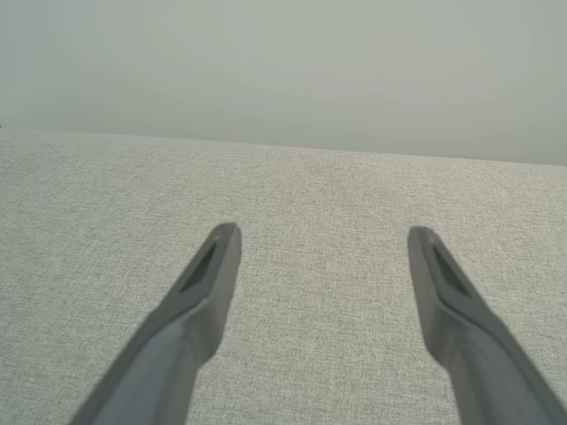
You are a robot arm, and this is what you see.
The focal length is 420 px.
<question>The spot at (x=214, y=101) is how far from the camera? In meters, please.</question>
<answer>0.681</answer>
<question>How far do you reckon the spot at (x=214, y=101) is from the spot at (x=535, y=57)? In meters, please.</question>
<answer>0.469</answer>
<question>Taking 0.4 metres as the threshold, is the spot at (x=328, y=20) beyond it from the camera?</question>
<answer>yep</answer>
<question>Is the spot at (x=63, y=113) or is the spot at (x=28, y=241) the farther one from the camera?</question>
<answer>spot at (x=63, y=113)</answer>
